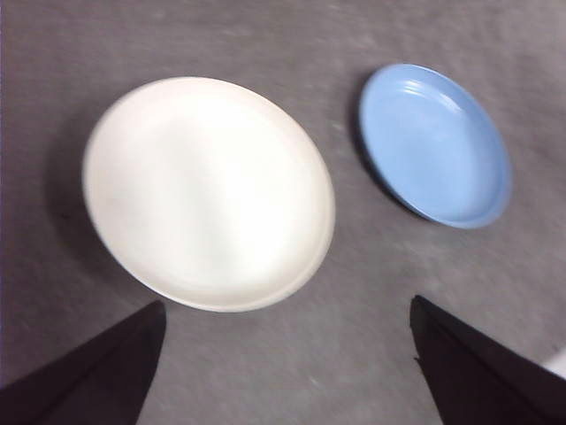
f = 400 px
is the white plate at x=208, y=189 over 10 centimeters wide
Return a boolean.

true

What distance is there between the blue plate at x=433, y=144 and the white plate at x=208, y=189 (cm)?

around 28.6 centimeters

